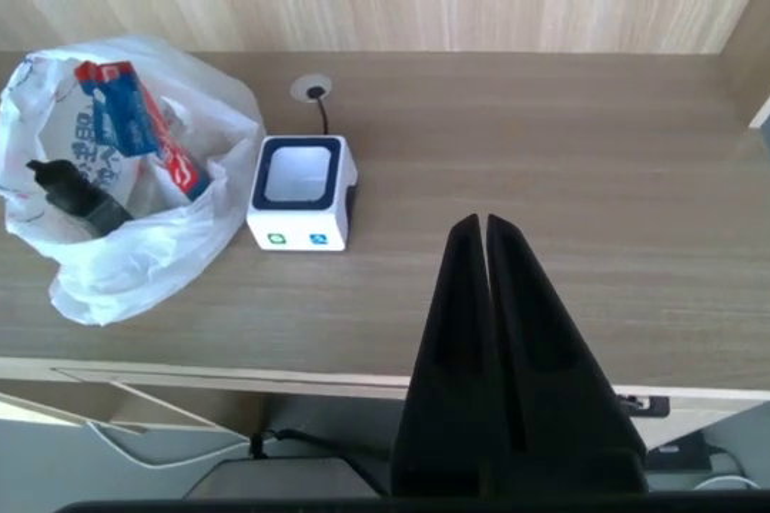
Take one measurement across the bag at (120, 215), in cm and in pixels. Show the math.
Real size ≈ 29.7 cm
Edge pixels: (108, 322), (141, 38)
Size in pixels = √((141 − 108)² + (322 − 38)²) = 286 px
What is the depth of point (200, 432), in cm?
108.2
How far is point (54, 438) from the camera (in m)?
1.09
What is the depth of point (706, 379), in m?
0.43
